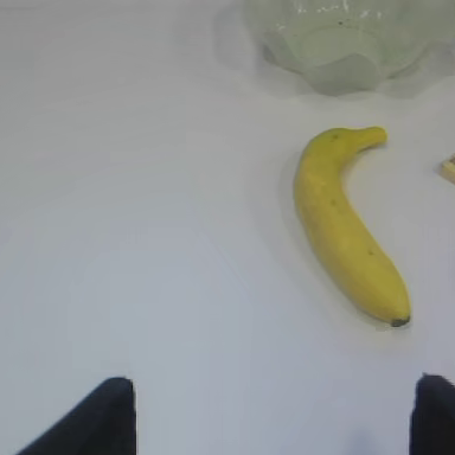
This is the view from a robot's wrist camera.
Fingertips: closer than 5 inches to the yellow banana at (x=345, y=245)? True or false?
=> false
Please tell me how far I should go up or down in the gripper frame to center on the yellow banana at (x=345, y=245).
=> down by 2.3 inches
